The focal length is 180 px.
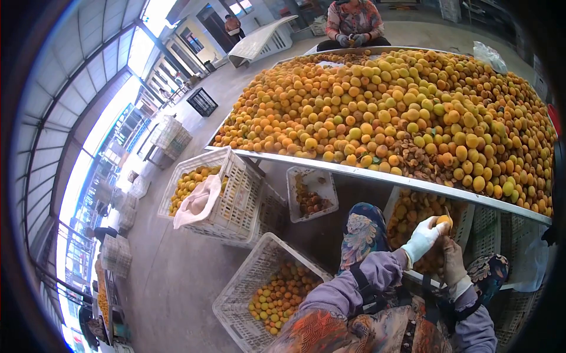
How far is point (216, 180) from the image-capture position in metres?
0.660

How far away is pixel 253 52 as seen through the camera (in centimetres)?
278.6

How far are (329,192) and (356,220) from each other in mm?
575

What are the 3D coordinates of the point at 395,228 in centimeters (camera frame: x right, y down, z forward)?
(47.7, 21.8, 70.6)

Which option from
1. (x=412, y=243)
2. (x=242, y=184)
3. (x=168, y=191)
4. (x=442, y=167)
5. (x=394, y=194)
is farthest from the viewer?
(x=168, y=191)

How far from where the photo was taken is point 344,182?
2.932ft

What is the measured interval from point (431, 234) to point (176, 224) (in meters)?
0.749

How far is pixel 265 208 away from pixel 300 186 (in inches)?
11.67

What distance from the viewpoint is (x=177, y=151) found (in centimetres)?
241.4

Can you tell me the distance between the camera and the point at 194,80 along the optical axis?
236.57 inches

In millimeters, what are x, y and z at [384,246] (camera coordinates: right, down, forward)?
(244, 174, 406)

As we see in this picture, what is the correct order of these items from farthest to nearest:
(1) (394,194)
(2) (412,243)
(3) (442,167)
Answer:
(1) (394,194) → (3) (442,167) → (2) (412,243)

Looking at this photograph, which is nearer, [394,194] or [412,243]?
[412,243]

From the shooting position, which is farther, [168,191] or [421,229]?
[168,191]

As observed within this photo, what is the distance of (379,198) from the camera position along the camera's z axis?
811 mm

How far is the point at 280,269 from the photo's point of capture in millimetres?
890

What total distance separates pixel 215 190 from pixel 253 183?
0.870 feet

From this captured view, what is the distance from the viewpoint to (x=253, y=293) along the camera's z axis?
0.837 meters

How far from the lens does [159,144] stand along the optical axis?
2168 mm

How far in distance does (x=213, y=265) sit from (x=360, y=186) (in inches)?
43.69

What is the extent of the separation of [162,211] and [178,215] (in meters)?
0.410

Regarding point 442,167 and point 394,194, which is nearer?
point 442,167

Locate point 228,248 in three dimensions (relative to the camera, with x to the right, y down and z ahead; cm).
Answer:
(-43.3, 46.8, 113.5)
